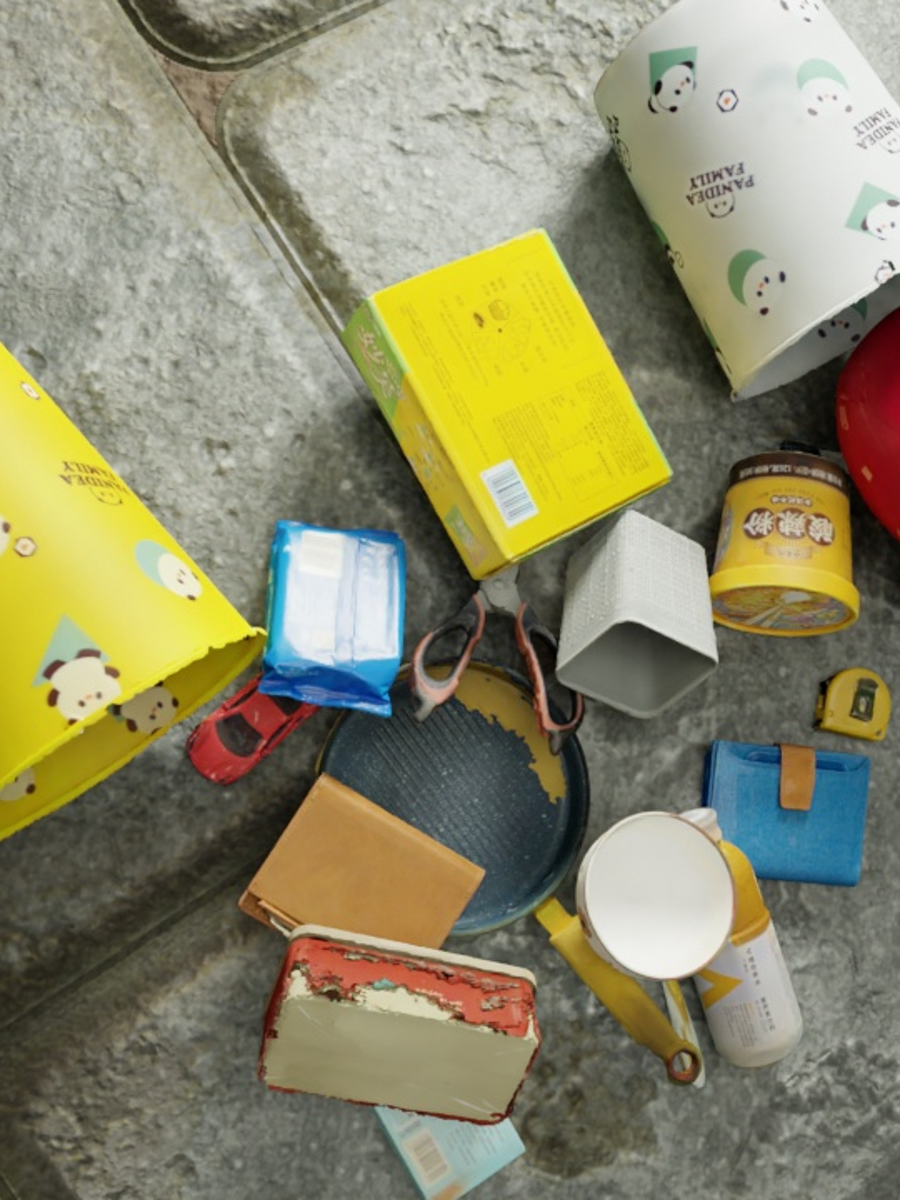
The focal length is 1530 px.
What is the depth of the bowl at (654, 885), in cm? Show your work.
Edges: (654, 811), (655, 980)
Real size ≈ 11.7 cm
Apparent size = √((655 − 654)² + (980 − 811)²) = 169 px
Distance from the camera = focal length × real size / apparent size = 1530 × 11.7 / 169 = 105.9 cm
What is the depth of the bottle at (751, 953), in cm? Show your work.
Edges: (688, 811), (768, 1066)
Real size ≈ 19.6 cm
Apparent size = √((768 − 688)² + (1066 − 811)²) = 267 px
Distance from the camera = focal length × real size / apparent size = 1530 × 19.6 / 267 = 112.3 cm
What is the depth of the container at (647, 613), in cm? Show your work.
Edges: (636, 512), (636, 718)
Real size ≈ 14.9 cm
Apparent size = 718 − 512 = 206 px
Distance from the camera = focal length × real size / apparent size = 1530 × 14.9 / 206 = 110.7 cm
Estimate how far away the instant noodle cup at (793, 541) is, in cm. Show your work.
Edges: (784, 447), (784, 636)
Real size ≈ 14.5 cm
Apparent size = 636 − 447 = 189 px
Distance from the camera = focal length × real size / apparent size = 1530 × 14.5 / 189 = 117.4 cm
